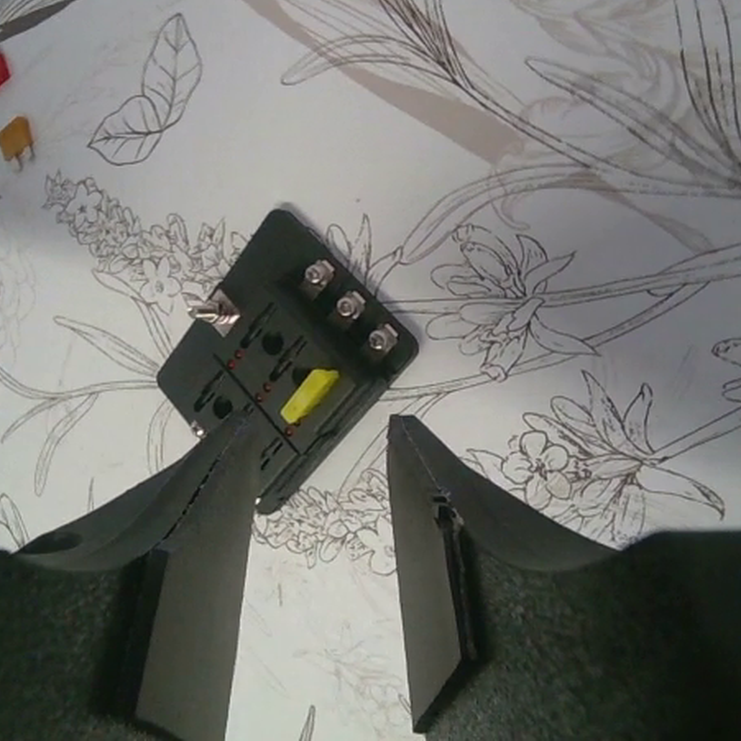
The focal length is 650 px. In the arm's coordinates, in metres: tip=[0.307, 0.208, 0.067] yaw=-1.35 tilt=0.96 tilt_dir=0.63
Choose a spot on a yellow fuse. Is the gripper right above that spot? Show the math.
Yellow fuse: at (321, 380)
Going straight down, the gripper lands at: (413, 401)
Gap right in the image ~ -0.019 m
Gap up in the image ~ 0.008 m
Image right, in the arm's axes = (cos(yaw), sin(yaw)) = (cos(-1.35), sin(-1.35)) = (0.219, -0.976)
Image up, in the arm's axes = (-sin(yaw), cos(yaw)) = (0.976, 0.219)
Move = gap right * image right + gap up * image up = -0.019 * (0.219, -0.976) + 0.008 * (0.976, 0.219) = (0.004, 0.020) m
Target = tip + move = (0.307, 0.208) + (0.004, 0.020) = (0.311, 0.228) m
Length of the move = sqrt(0.004**2 + 0.020**2) = 0.02040 m
Lined up (within 0.02 m)? 0.02040 >= 0.02, so no
